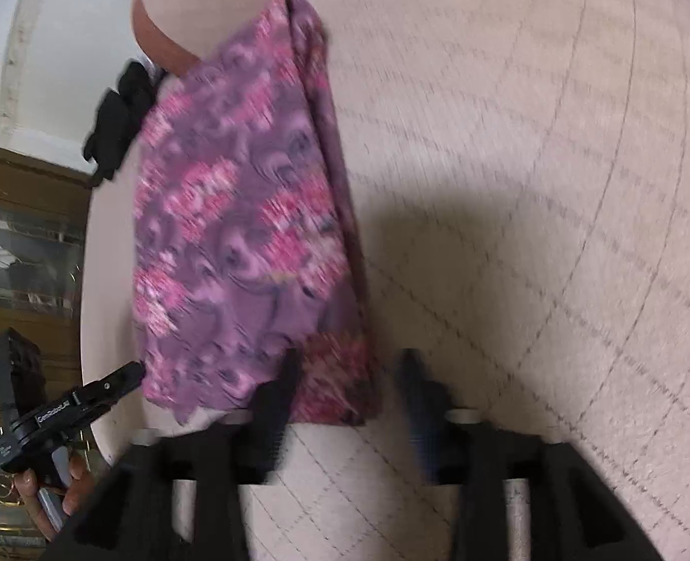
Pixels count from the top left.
How far is it from the quilted bed near (555, 189) over to the point at (311, 451)? 16.2 centimeters.
